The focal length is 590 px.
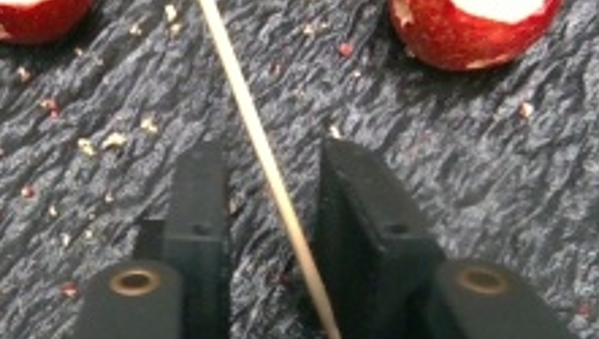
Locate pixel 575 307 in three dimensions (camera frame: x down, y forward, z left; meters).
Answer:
(0.024, 0.112, -0.048)

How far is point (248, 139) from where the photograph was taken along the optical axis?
11.8 centimetres

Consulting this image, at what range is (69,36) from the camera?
117 millimetres

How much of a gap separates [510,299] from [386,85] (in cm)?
6.6

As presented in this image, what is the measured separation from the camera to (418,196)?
4.70 inches

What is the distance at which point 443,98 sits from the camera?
0.412 feet

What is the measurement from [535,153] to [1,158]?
10.4cm

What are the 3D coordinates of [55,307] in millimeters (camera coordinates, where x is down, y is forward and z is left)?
(25, 100, 44)

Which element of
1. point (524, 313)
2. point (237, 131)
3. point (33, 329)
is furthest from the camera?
point (237, 131)

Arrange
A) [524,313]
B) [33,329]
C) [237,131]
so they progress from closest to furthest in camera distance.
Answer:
1. [524,313]
2. [33,329]
3. [237,131]

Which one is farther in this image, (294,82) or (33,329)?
(294,82)

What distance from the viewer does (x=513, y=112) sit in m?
0.125

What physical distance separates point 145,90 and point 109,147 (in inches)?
0.55

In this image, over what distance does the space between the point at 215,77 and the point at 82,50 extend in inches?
1.11

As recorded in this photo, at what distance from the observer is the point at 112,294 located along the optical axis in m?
0.063

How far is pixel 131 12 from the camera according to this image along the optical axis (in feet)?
0.394

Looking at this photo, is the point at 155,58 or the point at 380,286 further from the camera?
the point at 155,58

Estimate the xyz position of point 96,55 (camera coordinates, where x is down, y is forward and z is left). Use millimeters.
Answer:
(-24, 117, 42)

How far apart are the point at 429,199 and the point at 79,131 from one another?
70 millimetres

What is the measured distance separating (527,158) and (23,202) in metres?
0.098

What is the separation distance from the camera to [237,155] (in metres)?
0.117

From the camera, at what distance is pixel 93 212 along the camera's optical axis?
108 mm

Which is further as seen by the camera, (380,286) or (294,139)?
(294,139)
